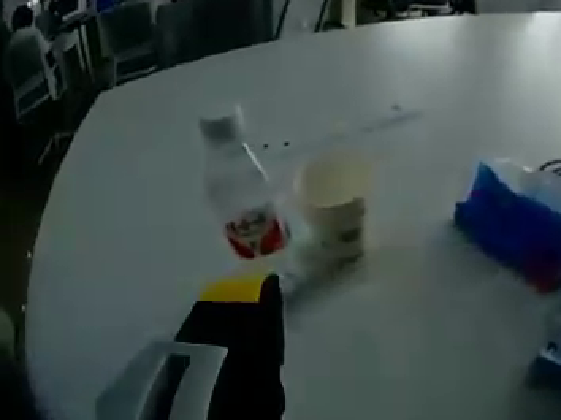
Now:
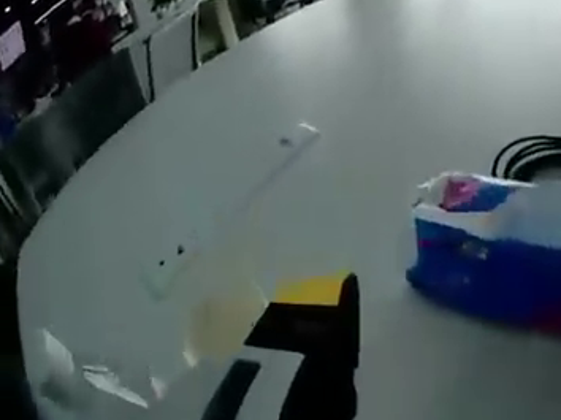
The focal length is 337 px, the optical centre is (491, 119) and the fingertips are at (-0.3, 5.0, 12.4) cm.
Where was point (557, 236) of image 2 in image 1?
[560, 206]
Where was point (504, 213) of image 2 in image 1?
[533, 179]
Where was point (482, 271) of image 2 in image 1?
[504, 217]
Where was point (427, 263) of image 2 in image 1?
[472, 201]
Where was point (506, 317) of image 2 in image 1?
[509, 257]
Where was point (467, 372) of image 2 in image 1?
[465, 282]
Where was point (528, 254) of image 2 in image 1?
[538, 211]
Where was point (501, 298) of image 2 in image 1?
[509, 238]
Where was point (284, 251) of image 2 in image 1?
[371, 171]
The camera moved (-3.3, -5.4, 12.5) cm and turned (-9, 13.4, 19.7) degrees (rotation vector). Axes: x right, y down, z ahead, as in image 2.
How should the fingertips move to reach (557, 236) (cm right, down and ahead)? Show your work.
Same point in image 1: (560, 206)
Lens distortion: small
Without the rotation = (560, 206) rotated by (9, -13.4, -19.7) degrees = (496, 137)
Parallax in y = 137 - 236 = -99 px
Pixels from centre = 137 - 119 = 18 px
Depth = (focal length * move down - pixels from centre * move ahead) / parallax = (337 * (-5.4) - 18 * 12.5) / (-99) = (-1819.8 - 225) / (-99) = -2044.8 / (-99) = 20.7 cm
Right of the camera ~ 4.3 cm
Down from the camera ~ 7.6 cm
Offset = (right, down, depth) - fingertips = (4.3, 7.6, 20.7) - (-0.3, 5.0, 12.4) = (4.6, 2.6, 8.3) cm
Between the fingers? no
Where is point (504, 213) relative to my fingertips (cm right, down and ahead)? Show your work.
Same point in image 1: (533, 179)
Lens distortion: small
Without the rotation = (533, 179) rotated by (9, -13.4, -19.7) degrees = (464, 122)
Parallax in y = 122 - 213 = -91 px
Pixels from centre = 122 - 119 = 3 px
Depth = (focal length * move down - pixels from centre * move ahead) / parallax = (337 * (-5.4) - 3 * 12.5) / (-91) = (-1819.8 - 37.5) / (-91) = -1857.3 / (-91) = 20.4 cm
Right of the camera = (x - centre x) * depth / focal length = (504 - 491) * 20.4 / 337 = 0.8 cm
Down from the camera = (y - centre y) * depth / focal length = (213 - 119) * 20.4 / 337 = 5.7 cm
Offset = (right, down, depth) - fingertips = (0.8, 5.7, 20.4) - (-0.3, 5.0, 12.4) = (1.1, 0.7, 8.0) cm
Between the fingers? no
